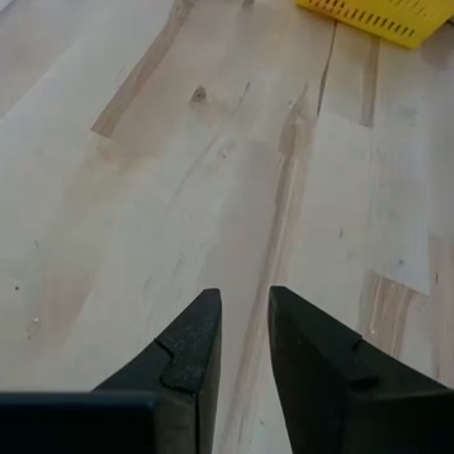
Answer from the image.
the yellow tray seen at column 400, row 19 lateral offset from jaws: 16.4 centimetres right
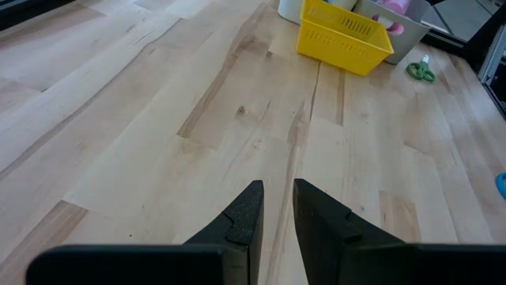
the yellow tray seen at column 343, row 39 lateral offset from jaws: 12.1 centimetres right
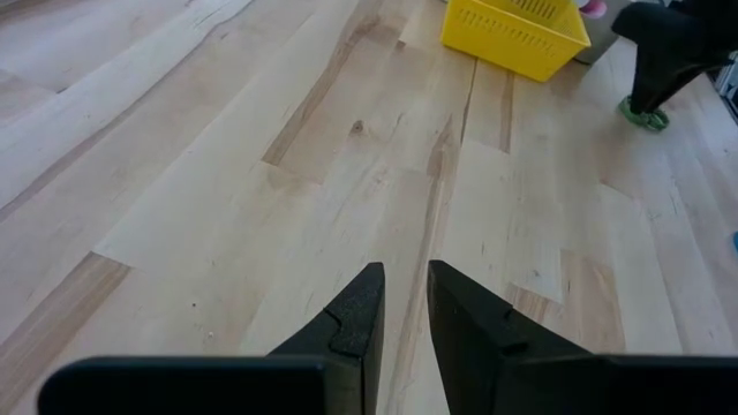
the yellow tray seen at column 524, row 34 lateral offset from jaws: 14.1 centimetres right
